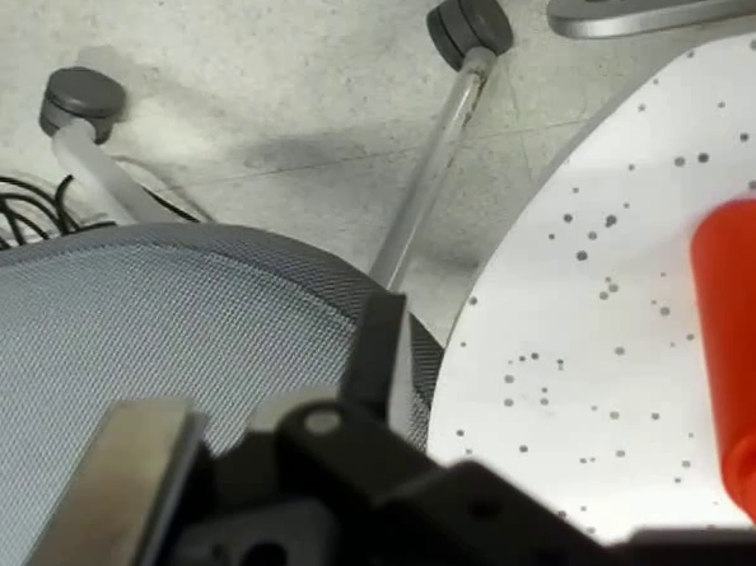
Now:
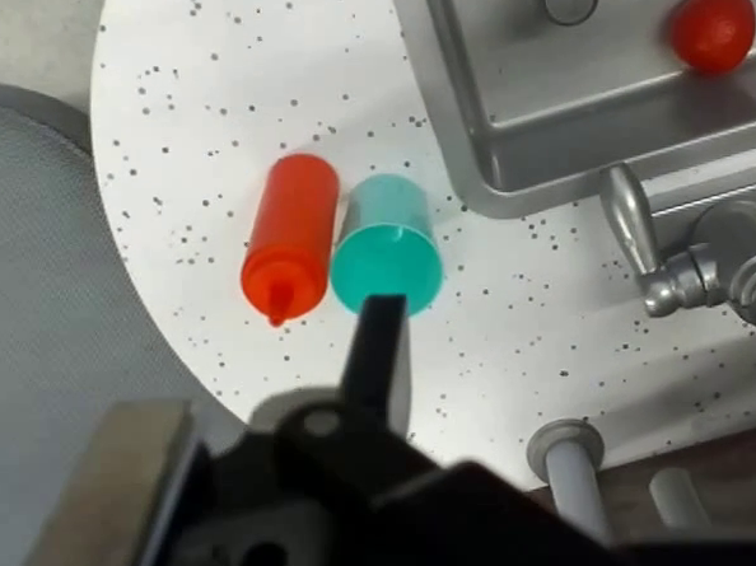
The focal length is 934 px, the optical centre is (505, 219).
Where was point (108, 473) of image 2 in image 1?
on the gripper
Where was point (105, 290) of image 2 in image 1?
hidden
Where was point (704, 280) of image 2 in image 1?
out of view
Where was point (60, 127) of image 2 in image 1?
[345, 309]
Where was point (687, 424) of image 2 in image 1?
out of view
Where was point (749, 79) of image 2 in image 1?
out of view
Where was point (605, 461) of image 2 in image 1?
out of view
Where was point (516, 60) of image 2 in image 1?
out of view
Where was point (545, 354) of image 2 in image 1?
out of view
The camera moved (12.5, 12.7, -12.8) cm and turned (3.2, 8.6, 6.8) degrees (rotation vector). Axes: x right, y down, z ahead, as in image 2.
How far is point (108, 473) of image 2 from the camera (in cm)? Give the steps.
Same point in image 1: it moves with the camera, so can't triangulate
Depth ≈ 9.7 cm
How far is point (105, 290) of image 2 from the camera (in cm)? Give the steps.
Same point in image 1: hidden, so can't triangulate
Depth ≈ 55.3 cm
